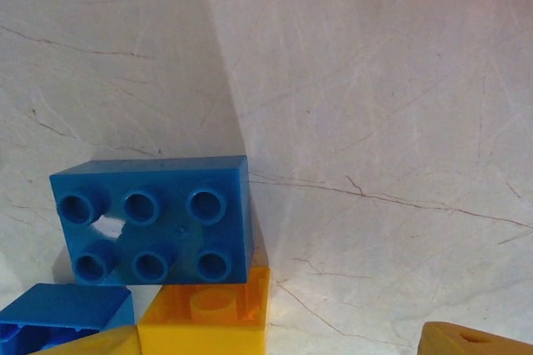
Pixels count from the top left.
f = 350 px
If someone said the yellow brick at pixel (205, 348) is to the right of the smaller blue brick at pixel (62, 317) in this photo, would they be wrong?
No.
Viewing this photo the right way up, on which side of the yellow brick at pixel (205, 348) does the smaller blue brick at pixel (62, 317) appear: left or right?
Left.
